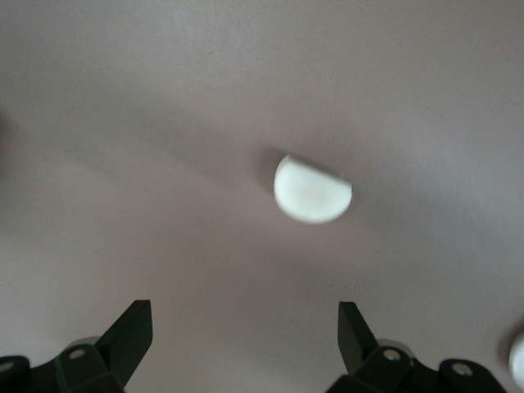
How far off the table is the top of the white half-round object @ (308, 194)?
Its top is 3.9 centimetres up.
